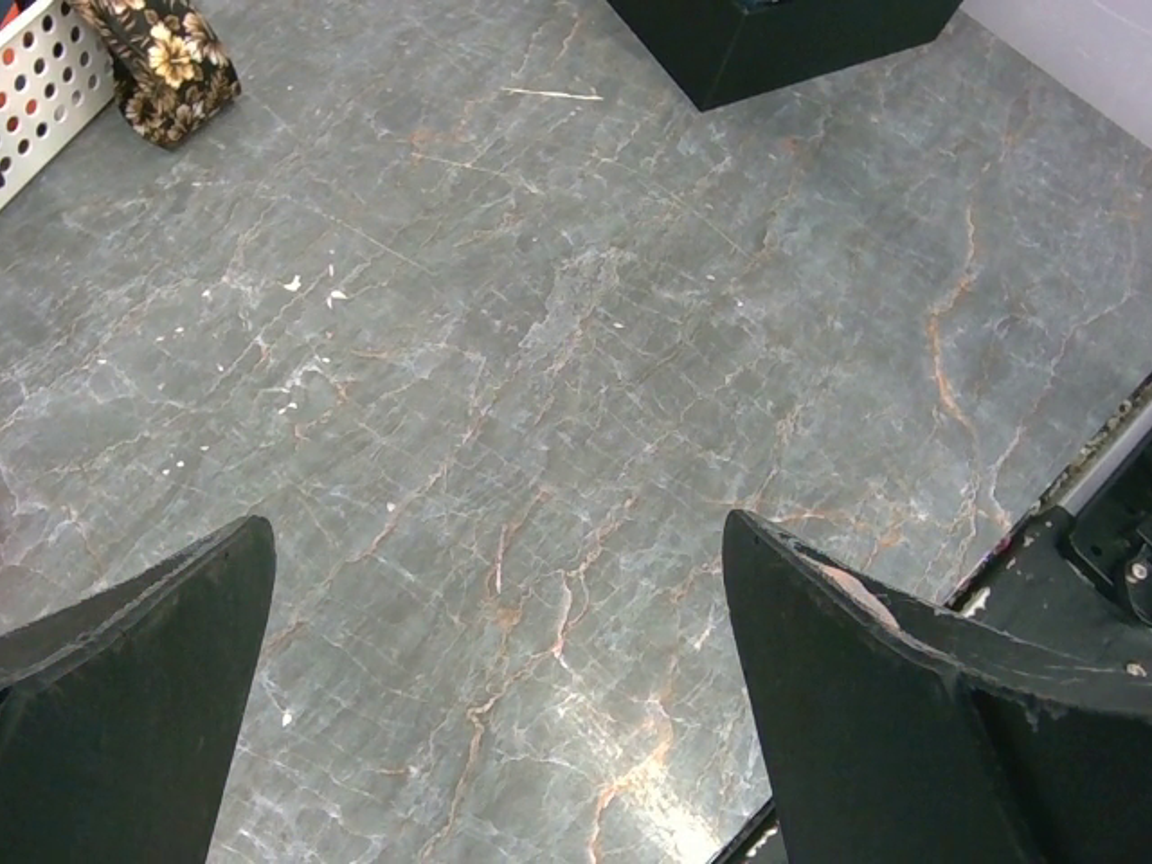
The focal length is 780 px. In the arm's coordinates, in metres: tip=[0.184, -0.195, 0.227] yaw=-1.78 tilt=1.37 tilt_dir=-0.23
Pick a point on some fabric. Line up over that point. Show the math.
Fabric: pixel (171, 67)
Where the gripper would land: (441, 708)
Error right in the image ~ -0.160 m
Error up in the image ~ 0.321 m
Image right, in the arm's axes = (cos(yaw), sin(yaw)) = (cos(-1.78), sin(-1.78)) = (-0.208, -0.978)
Image up, in the arm's axes = (-sin(yaw), cos(yaw)) = (0.978, -0.208)
Move = error right * image right + error up * image up = -0.160 * (-0.208, -0.978) + 0.321 * (0.978, -0.208) = (0.347, 0.090) m
Goal = tip + move = (0.184, -0.195) + (0.347, 0.090) = (0.531, -0.105) m
Distance to move = sqrt(0.347**2 + 0.090**2) = 0.358 m
Lined up already (within 0.02 m)? 0.358 >= 0.02, so no
